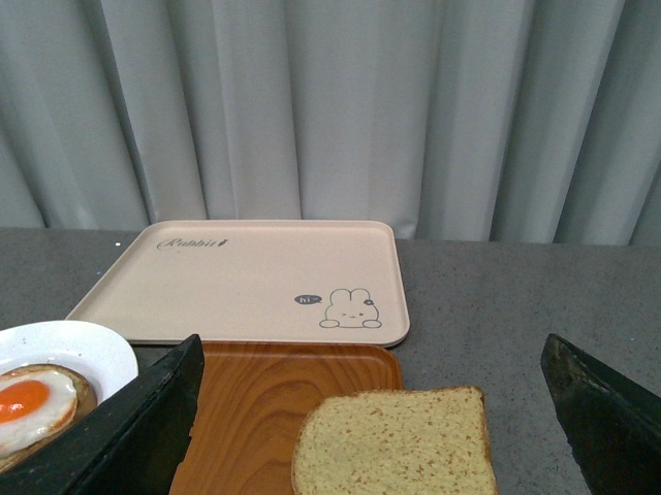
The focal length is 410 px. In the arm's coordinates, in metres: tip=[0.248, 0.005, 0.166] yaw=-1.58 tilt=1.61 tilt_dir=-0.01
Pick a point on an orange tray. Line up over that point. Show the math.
Orange tray: pixel (260, 389)
Going straight down, the gripper lands: below the image
Gap right in the image ≈ -0.081 m
Gap up in the image ≈ 0.197 m
Image right, in the arm's axes = (cos(yaw), sin(yaw)) = (cos(-1.58), sin(-1.58)) = (-0.009, -1.000)
Image up, in the arm's axes = (-sin(yaw), cos(yaw)) = (1.000, -0.009)
Move = gap right × image right + gap up × image up = -0.081 × (-0.009, -1.000) + 0.197 × (1.000, -0.009) = (0.198, 0.079) m
Goal = tip + move = (0.248, 0.005) + (0.198, 0.079) = (0.446, 0.084) m
Distance to move = √(0.198² + 0.079²) = 0.213 m
Lined up already (within 0.02 m)? 0.213 ≥ 0.02, so no
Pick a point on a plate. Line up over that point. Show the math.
Plate: pixel (90, 350)
Going straight down, the gripper lands: below the image
Gap right in the image ≈ -0.249 m
Gap up in the image ≈ 0.226 m
Image right, in the arm's axes = (cos(yaw), sin(yaw)) = (cos(-1.58), sin(-1.58)) = (-0.009, -1.000)
Image up, in the arm's axes = (-sin(yaw), cos(yaw)) = (1.000, -0.009)
Move = gap right × image right + gap up × image up = -0.249 × (-0.009, -1.000) + 0.226 × (1.000, -0.009) = (0.228, 0.247) m
Goal = tip + move = (0.248, 0.005) + (0.228, 0.247) = (0.476, 0.252) m
Distance to move = √(0.228² + 0.247²) = 0.336 m
Lined up already (within 0.02 m)? 0.336 ≥ 0.02, so no
